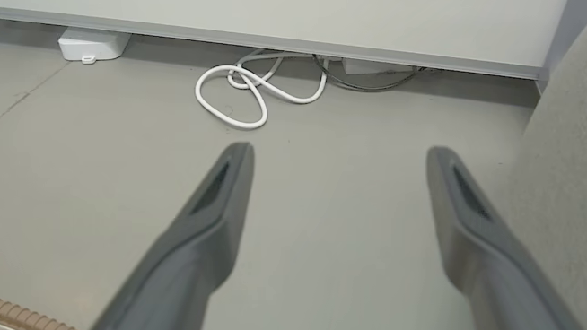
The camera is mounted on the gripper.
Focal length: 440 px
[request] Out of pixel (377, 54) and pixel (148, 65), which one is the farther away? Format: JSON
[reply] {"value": "pixel (148, 65)"}
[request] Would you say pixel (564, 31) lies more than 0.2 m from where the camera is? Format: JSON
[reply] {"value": true}
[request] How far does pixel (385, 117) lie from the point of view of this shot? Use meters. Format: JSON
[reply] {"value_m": 0.615}
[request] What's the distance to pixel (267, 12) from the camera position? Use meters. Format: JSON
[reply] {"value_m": 0.599}
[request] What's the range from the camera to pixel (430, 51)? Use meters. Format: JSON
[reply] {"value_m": 0.576}
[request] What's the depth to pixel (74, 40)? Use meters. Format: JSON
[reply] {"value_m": 0.728}
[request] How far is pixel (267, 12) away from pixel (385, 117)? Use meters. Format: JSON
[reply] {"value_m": 0.219}
